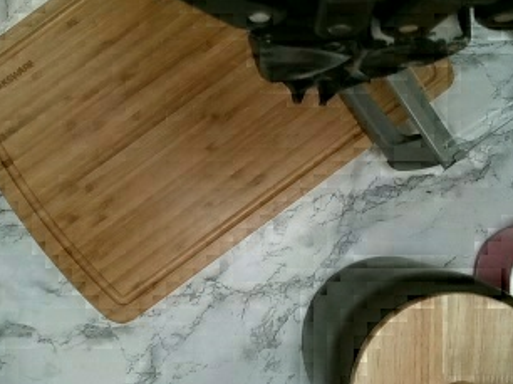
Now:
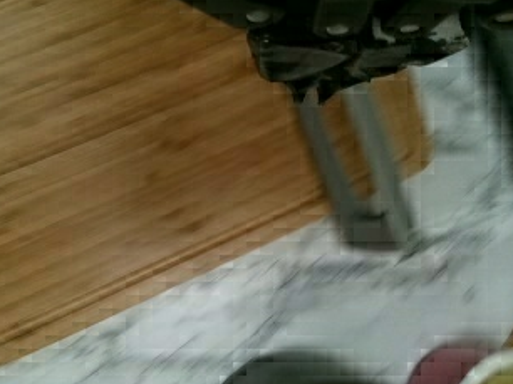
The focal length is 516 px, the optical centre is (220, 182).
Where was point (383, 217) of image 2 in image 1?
[419, 137]
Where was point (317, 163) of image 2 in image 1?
[351, 103]
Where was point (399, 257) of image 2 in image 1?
[442, 168]
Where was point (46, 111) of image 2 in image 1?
[110, 111]
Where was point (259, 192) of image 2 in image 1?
[304, 139]
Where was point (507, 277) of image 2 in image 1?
out of view
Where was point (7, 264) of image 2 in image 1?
[111, 243]
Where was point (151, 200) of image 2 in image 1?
[214, 167]
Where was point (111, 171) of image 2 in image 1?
[176, 150]
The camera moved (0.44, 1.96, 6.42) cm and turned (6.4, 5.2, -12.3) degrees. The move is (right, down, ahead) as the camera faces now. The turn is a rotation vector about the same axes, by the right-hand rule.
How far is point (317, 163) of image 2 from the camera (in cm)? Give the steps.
Same point in image 1: (351, 103)
Lens distortion: small
Without the rotation = (351, 103) rotated by (-6.4, -5.2, 12.3) degrees = (309, 186)
Parallax in y = 186 − 163 = 23 px
Pixels from centre = 186 − 182 = 4 px
Depth = (focal length × move down − pixels from centre × move ahead) / parallax = (516 × 1.96 − 4 × 6.42) / 23 = (1011.36 − 25.68) / 23 = 985.68 / 23 = 42.9 cm
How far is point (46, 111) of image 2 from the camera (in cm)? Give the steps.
Same point in image 1: (110, 111)
Lens distortion: small
Without the rotation = (110, 111) rotated by (-6.4, -5.2, 12.3) degrees = (74, 141)
Parallax in y = 141 − 111 = 30 px
Pixels from centre = 141 − 182 = -41 px
Depth = (focal length × move down − pixels from centre × move ahead) / parallax = (516 × 1.96 − (-41) × 6.42) / 30 = (1011.36 − (-263.22)) / 30 = 1274.58 / 30 = 42.5 cm
